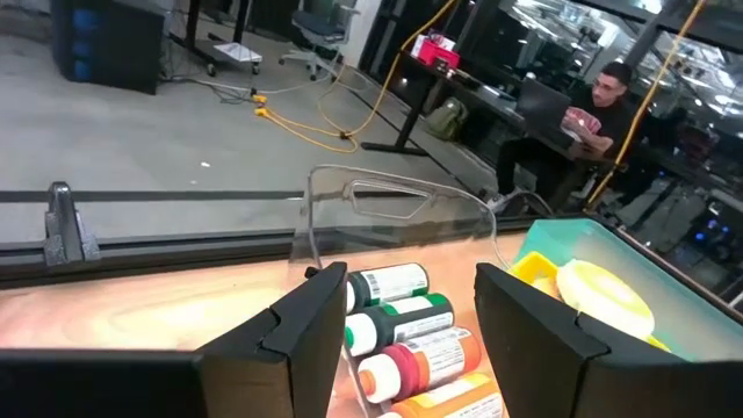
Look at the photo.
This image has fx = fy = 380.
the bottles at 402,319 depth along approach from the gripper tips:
13.7 cm
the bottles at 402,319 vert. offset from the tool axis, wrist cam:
11.4 cm down
